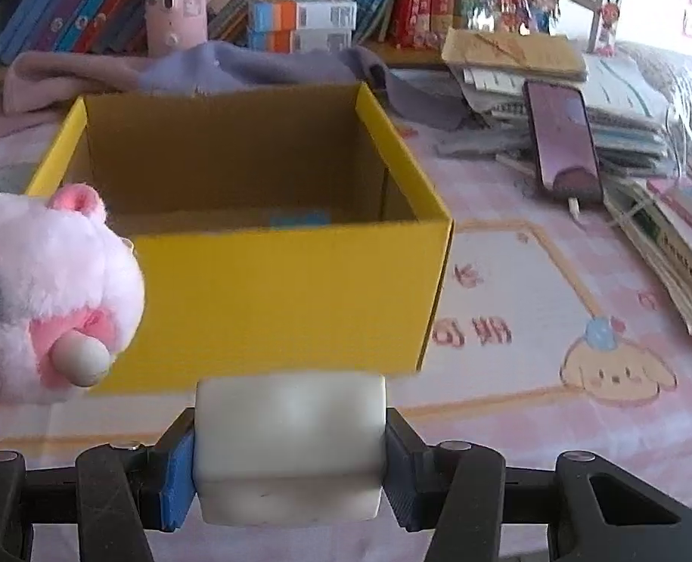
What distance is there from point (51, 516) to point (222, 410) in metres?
0.04

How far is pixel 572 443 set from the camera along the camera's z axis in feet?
1.09

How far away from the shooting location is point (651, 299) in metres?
0.45

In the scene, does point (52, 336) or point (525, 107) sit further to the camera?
point (525, 107)

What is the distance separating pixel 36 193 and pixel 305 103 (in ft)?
0.77

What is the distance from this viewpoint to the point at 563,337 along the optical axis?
40.5 centimetres

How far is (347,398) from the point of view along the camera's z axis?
119 millimetres

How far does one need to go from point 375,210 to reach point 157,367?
203 millimetres

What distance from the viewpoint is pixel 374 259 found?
300mm

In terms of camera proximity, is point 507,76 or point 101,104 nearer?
point 101,104

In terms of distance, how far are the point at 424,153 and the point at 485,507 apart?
1.883 ft

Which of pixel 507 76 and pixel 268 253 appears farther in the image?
pixel 507 76

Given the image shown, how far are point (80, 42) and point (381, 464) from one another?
823mm

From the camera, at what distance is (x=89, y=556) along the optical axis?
5.7cm

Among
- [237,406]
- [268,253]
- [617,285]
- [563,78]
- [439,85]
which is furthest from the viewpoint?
[439,85]

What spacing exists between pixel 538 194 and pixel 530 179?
0.091 ft

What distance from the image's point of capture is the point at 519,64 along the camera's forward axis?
624mm

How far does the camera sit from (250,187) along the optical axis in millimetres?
487

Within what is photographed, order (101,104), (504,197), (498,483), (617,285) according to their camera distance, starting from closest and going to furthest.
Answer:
(498,483)
(101,104)
(617,285)
(504,197)

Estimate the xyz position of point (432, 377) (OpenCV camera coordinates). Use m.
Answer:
(0.057, 0.063, 0.365)

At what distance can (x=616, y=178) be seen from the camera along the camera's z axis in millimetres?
553

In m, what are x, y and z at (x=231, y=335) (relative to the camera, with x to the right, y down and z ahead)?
(-0.064, 0.031, 0.314)

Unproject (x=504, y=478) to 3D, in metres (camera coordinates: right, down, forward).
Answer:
(0.026, 0.031, 0.084)
